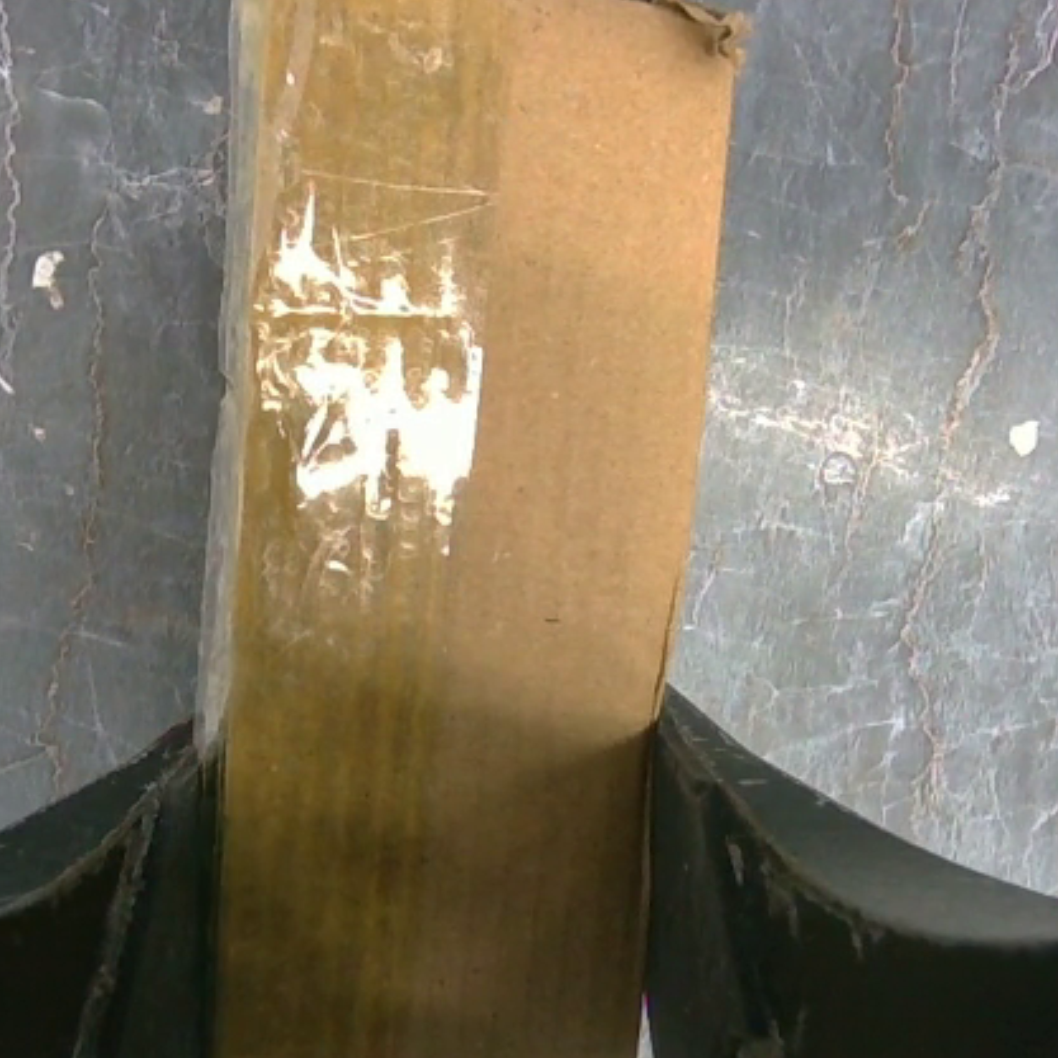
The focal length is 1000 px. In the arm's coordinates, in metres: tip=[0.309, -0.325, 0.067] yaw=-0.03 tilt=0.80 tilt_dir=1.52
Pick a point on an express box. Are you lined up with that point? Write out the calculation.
Express box: at (442, 600)
Where the gripper would land if lowered vertically: (441, 703)
Error right in the picture ≈ 0.000 m
Error up in the picture ≈ 0.020 m
Picture right, in the arm's axes = (cos(yaw), sin(yaw)) = (cos(-0.03), sin(-0.03)) = (1.000, -0.030)
Picture up, in the arm's axes = (-sin(yaw), cos(yaw)) = (0.030, 1.000)
Move = error right × picture right + error up × picture up = 0.000 × (1.000, -0.030) + 0.020 × (0.030, 1.000) = (0.001, 0.020) m
Target = tip + move = (0.309, -0.325) + (0.001, 0.020) = (0.310, -0.305) m
Distance to move = √(0.001² + 0.020²) = 0.02002 m
Lined up (within 0.02 m)? 0.02002 ≥ 0.02, so no
